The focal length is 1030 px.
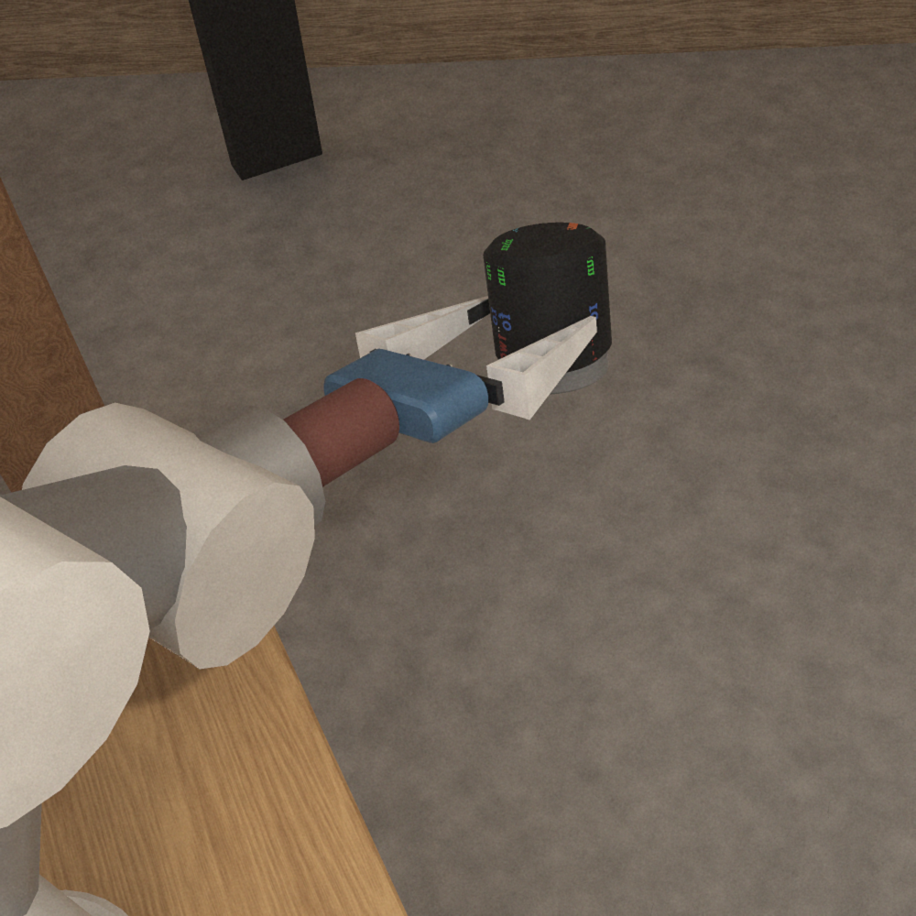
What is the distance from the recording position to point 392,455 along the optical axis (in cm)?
188.4

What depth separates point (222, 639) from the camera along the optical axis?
1.624 feet

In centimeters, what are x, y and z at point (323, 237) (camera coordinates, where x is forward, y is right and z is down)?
(233.5, -30.3, -49.8)

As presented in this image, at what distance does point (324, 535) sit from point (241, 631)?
127.2 cm

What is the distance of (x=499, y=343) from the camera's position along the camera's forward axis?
27.50 inches

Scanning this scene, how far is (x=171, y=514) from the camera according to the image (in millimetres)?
452

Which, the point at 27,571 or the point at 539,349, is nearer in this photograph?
the point at 27,571

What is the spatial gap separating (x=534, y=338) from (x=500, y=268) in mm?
50

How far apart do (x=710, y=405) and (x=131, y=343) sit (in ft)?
3.847

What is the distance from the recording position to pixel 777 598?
1.632 meters

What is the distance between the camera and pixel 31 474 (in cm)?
49.2

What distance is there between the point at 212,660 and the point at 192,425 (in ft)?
5.023

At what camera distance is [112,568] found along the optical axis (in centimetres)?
33.8

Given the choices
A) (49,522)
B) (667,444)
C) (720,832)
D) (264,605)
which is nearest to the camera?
(49,522)

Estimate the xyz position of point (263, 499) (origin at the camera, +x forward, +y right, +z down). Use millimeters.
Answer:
(479, -90, 19)

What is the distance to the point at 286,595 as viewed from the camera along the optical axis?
0.531 metres

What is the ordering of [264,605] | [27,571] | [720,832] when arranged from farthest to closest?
1. [720,832]
2. [264,605]
3. [27,571]

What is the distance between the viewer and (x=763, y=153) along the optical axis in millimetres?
2446

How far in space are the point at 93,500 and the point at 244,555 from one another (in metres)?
0.087

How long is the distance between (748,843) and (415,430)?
3.418 ft

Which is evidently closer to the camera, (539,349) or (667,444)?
(539,349)

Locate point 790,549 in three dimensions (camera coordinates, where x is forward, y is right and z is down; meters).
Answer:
(1.693, 0.544, 0.149)
